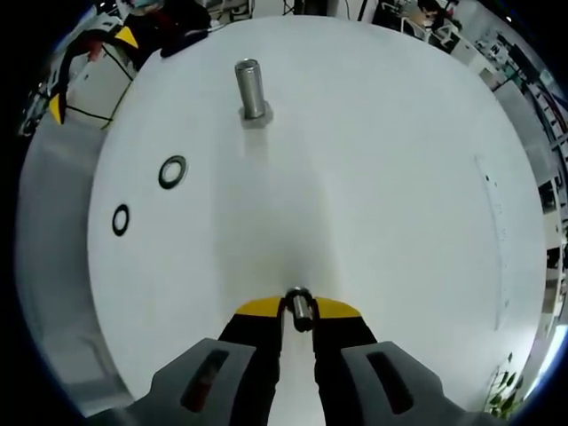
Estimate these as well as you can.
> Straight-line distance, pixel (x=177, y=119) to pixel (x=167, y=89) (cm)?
9.1 centimetres.
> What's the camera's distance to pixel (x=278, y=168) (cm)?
15.5 centimetres.
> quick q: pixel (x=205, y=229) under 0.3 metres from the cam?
Yep.
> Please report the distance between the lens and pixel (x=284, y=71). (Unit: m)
0.187 metres.
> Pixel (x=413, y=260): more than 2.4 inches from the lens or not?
Yep.
